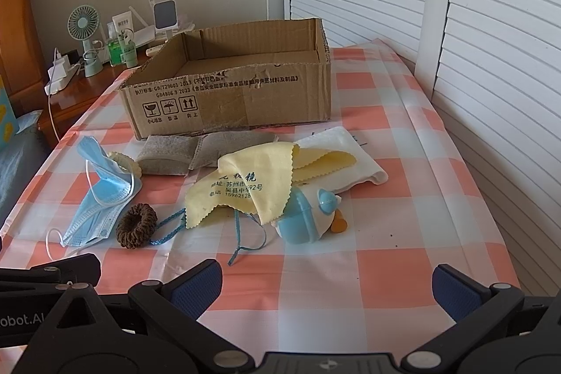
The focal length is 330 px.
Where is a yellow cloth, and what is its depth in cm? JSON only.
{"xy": [252, 179], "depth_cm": 25.5}
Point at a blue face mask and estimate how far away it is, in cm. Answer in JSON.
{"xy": [98, 211], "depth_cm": 25.3}
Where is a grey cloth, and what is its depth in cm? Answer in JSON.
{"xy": [164, 154], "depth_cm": 32.2}
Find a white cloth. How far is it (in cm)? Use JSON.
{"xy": [335, 138], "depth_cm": 34.0}
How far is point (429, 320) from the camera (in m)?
0.202
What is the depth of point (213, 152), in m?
0.317
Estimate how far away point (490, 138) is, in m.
0.423
